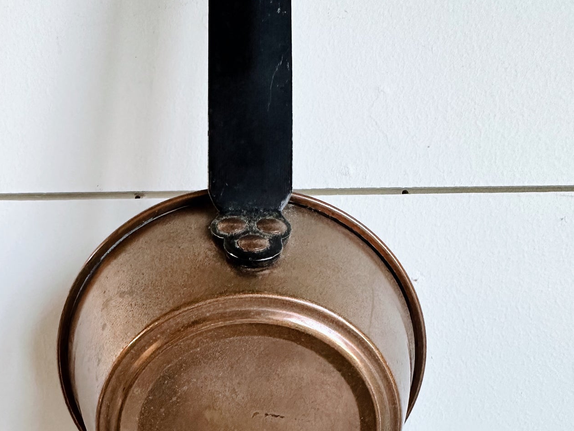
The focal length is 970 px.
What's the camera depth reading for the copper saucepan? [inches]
about 13.8 in
